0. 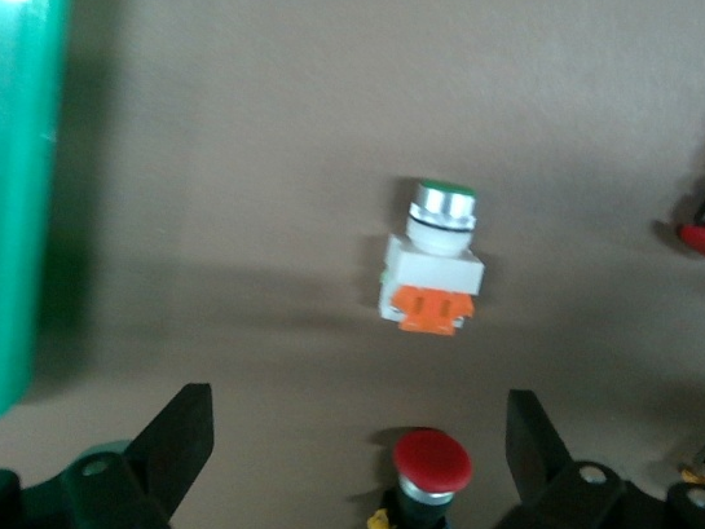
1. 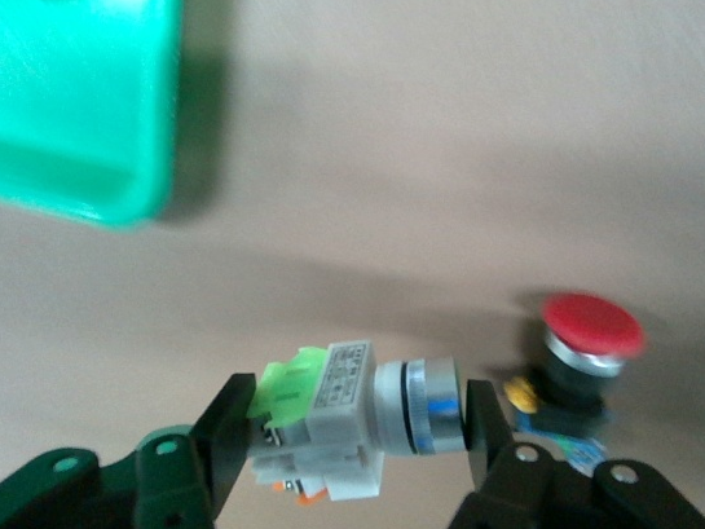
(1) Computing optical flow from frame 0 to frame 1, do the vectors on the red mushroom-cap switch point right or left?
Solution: right
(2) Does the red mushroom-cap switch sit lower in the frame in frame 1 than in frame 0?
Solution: no
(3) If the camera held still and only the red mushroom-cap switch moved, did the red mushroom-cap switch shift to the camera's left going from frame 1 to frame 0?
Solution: yes
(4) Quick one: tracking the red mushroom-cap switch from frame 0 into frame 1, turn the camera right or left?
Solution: right
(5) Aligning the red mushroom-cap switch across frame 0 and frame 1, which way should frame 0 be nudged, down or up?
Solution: up
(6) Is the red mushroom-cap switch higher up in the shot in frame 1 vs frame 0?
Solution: yes
